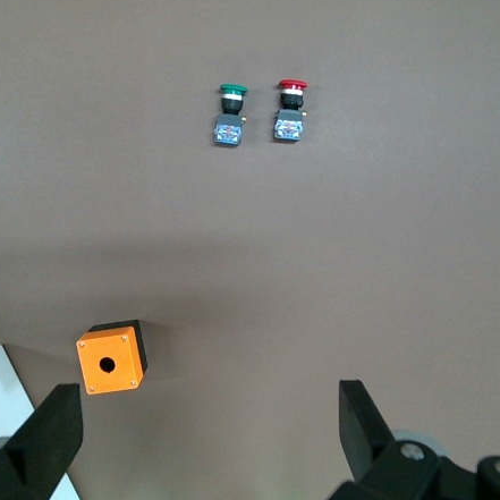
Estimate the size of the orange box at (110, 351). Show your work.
Real size ≈ 9.1 cm
Edge pixels: (106, 325), (117, 391)
Size in the image = sqrt((117 - 106)^2 + (391 - 325)^2) = 67 px
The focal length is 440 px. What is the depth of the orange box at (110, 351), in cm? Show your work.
Depth = focal length * real size / size in the image = 440 * 9.1 / 67 = 59.8 cm
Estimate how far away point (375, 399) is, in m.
0.657
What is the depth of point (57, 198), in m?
0.628
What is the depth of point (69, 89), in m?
0.608
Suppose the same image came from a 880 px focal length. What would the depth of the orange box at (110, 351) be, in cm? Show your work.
Depth = focal length * real size / size in the image = 880 * 9.1 / 67 = 119.5 cm
